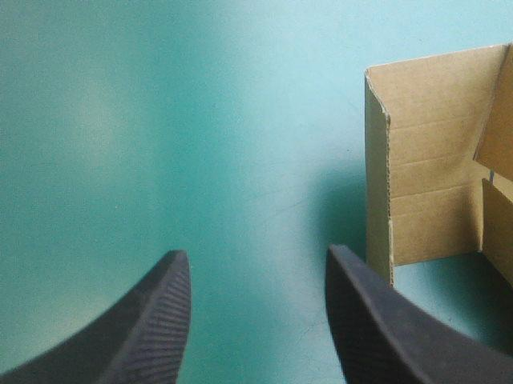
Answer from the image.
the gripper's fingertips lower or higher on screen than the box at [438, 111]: lower
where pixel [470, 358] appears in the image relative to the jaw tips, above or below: below
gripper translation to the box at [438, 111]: 5.0 in to the right, then 0.5 in up, then 6.7 in forward
